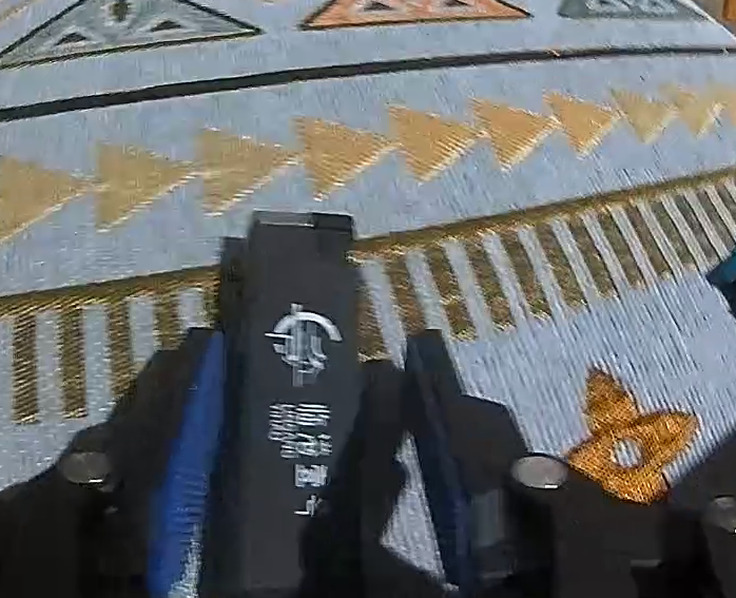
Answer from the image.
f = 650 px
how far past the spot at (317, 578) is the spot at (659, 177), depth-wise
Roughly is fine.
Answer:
About 8 centimeters
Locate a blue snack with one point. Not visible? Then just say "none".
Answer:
none
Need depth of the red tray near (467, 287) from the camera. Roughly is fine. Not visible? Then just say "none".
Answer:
none
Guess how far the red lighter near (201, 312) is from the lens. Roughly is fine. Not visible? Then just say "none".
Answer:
none
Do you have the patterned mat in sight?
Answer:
Yes
